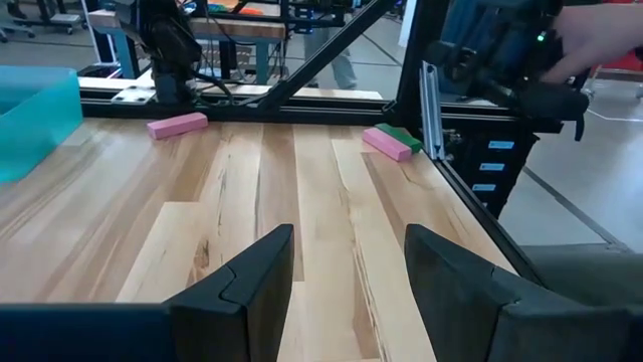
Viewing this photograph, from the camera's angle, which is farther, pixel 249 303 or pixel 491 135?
pixel 491 135

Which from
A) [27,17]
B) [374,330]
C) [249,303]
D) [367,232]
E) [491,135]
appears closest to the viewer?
[249,303]

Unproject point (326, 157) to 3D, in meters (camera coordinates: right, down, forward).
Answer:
(0.003, -0.034, 0.423)

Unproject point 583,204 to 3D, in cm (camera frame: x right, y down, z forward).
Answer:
(161.2, 12.9, 200.0)

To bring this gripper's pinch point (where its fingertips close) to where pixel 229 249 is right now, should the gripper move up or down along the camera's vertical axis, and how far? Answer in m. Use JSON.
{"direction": "down", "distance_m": 0.036}

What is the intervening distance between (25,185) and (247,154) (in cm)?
22.5

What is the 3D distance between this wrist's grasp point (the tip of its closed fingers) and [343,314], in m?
0.14

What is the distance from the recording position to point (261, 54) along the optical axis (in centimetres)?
148.5

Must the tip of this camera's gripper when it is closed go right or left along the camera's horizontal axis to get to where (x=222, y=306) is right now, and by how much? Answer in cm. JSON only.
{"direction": "left", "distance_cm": 2.8}

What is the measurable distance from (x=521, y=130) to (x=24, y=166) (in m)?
0.69

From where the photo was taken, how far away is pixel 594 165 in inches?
97.12

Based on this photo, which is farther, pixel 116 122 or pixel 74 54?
pixel 74 54

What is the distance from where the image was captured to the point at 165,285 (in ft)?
0.78

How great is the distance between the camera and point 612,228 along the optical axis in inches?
71.23

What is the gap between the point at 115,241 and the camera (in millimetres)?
268

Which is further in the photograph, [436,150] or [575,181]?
[575,181]

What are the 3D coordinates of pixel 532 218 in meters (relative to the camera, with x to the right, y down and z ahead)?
(1.185, 0.197, 1.829)

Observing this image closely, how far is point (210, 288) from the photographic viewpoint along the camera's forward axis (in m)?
0.06

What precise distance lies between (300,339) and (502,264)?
189 mm

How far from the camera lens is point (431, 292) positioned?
87 mm

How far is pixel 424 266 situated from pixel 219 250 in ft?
0.71

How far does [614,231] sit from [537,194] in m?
0.42

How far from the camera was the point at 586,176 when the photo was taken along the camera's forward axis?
2314 mm

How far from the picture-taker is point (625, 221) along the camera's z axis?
1.88 meters

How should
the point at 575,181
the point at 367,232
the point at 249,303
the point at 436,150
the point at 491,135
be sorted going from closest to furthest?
the point at 249,303 < the point at 367,232 < the point at 436,150 < the point at 491,135 < the point at 575,181

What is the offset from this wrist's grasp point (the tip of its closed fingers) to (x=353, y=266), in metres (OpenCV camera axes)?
(0.014, 0.049, 0.157)

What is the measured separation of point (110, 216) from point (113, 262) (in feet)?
0.20
